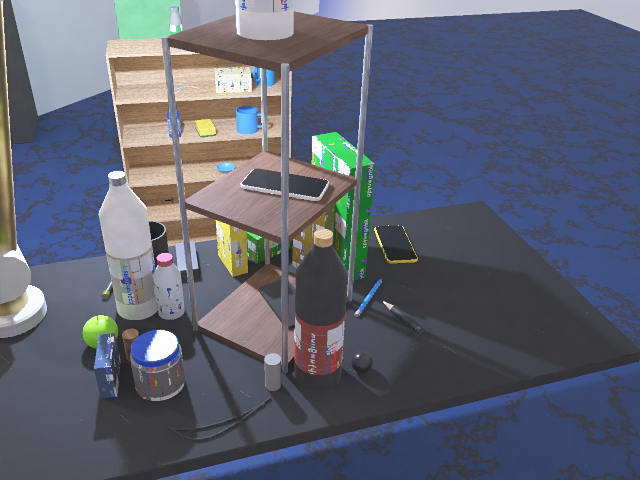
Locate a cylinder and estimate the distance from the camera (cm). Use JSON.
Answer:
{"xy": [272, 371], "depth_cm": 109.1}

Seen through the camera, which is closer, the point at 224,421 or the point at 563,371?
the point at 224,421

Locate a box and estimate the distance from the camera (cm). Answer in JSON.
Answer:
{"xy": [107, 365], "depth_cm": 105.7}

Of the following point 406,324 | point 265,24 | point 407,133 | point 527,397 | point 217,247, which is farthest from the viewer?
point 407,133

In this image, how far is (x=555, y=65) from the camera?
4.84m

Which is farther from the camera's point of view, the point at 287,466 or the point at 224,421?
the point at 287,466

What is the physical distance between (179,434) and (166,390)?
8.5 centimetres

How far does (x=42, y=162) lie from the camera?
3208 mm

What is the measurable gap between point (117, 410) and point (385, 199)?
82.62 inches

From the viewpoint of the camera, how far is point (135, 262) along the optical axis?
119.1cm

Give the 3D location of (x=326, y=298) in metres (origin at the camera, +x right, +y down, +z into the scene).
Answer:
(0.011, 0.095, 1.004)

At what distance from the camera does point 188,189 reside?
2.60 m

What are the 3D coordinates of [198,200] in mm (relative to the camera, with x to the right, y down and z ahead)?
(-214, -69, 1089)

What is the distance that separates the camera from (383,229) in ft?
5.14

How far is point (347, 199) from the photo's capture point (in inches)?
49.89

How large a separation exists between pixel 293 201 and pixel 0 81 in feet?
1.71

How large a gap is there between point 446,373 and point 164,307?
0.57 meters

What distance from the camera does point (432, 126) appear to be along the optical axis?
3761mm

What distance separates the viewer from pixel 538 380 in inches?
46.28
